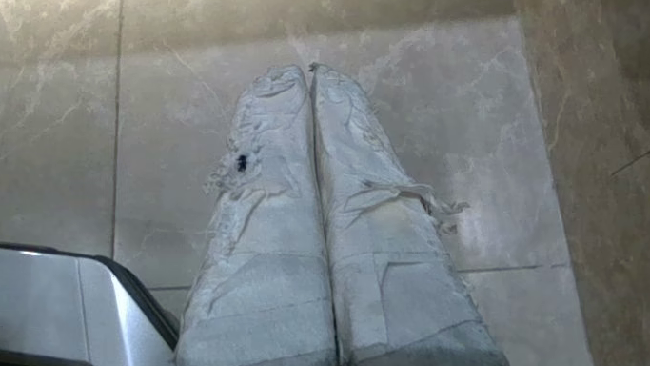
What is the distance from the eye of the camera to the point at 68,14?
2.928 ft

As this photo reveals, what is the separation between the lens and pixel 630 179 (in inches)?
24.82

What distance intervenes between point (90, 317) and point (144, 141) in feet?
1.156

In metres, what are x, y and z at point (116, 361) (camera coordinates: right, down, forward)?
(-0.181, 0.153, 0.530)

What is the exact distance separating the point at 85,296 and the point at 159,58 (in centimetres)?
43.5

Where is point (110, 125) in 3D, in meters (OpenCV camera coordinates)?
(-0.307, -0.081, 0.847)

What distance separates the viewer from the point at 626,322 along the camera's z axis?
2.221 ft

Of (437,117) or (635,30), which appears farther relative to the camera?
(437,117)

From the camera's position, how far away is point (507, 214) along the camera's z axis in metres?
0.810

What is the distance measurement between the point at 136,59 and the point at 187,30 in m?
0.087

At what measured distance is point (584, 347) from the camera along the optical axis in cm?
77.2

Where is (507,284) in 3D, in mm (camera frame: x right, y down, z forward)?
(214, 120, 790)

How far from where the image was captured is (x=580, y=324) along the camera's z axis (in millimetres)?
778

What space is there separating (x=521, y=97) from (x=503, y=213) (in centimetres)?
16.1

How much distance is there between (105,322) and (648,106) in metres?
0.519

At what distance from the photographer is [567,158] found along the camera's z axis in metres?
0.771

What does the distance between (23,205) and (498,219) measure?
24.78 inches

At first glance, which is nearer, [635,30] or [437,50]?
[635,30]

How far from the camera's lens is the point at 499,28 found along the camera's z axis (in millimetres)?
877

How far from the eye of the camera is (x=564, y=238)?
0.803 m
